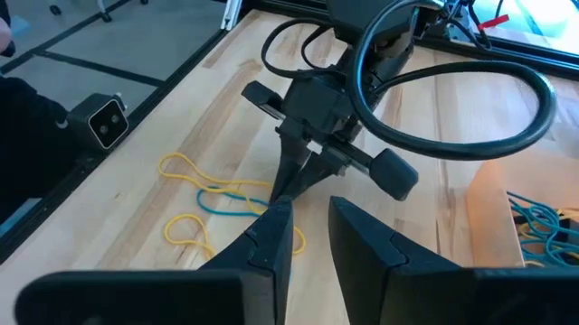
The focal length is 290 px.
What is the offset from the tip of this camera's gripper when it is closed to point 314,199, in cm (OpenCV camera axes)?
(1.7, 2.2, 20.3)

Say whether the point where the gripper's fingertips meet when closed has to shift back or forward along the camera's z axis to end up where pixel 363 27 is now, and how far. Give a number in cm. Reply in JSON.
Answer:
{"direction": "forward", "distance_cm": 8.8}

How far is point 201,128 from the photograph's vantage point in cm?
36.5

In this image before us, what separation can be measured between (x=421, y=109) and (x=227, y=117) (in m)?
0.280

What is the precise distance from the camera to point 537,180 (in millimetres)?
318

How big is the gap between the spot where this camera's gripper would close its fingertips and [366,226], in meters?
0.031

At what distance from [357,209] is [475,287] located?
0.056 meters

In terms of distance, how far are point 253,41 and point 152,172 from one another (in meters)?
0.317

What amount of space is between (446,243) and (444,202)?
0.169 ft

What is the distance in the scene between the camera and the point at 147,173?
0.313 meters

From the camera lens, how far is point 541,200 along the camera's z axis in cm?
33.5

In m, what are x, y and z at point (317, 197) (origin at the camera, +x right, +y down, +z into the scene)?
(0.032, 0.039, 0.315)

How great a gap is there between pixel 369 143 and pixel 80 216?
32.4cm

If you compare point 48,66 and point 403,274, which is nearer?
point 403,274

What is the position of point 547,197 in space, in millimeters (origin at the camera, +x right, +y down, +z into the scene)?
(293, 41, 329)

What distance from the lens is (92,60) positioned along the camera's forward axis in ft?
5.866

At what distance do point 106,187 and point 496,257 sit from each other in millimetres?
367

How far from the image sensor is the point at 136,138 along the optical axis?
344 mm

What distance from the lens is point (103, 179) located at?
0.304m

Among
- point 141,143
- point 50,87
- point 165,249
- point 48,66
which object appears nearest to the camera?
point 165,249

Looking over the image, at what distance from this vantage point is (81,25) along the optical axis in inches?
80.64

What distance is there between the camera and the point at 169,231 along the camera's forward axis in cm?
27.3

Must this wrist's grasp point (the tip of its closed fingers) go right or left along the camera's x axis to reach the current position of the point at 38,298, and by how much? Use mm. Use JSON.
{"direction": "left", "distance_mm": 39}

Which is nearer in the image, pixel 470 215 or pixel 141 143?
pixel 470 215

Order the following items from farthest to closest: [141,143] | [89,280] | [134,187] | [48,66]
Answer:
[48,66] > [141,143] > [134,187] > [89,280]

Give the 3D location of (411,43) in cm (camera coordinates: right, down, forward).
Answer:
(11.3, -10.8, 27.0)

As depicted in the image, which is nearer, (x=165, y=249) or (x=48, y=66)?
(x=165, y=249)
